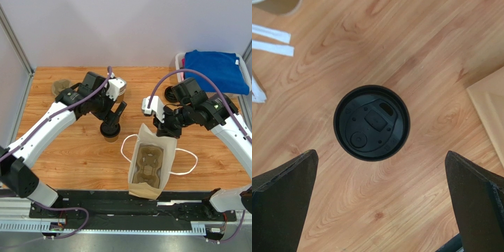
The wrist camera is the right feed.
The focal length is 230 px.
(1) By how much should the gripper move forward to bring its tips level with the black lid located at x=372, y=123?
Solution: about 8.8 cm
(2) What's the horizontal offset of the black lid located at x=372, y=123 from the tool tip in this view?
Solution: 1.1 cm to the left
